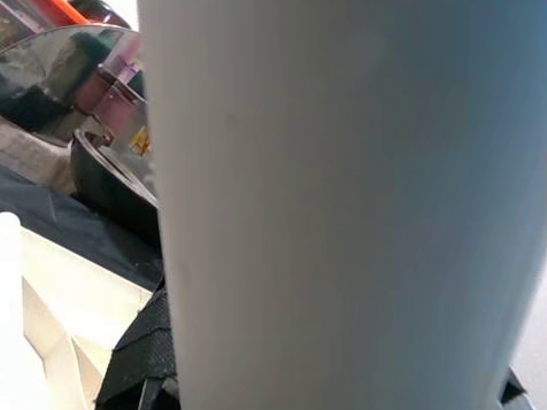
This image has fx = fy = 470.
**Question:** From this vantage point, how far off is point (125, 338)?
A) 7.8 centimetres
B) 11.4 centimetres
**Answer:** A)

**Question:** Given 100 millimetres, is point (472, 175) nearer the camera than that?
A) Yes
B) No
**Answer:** A)

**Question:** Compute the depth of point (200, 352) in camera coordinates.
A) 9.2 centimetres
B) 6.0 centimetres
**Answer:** B)

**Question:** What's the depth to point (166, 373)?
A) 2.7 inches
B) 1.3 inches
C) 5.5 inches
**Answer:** A)

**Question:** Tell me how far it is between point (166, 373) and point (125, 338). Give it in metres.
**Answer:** 0.013 metres

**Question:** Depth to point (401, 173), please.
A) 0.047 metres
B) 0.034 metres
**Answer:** A)

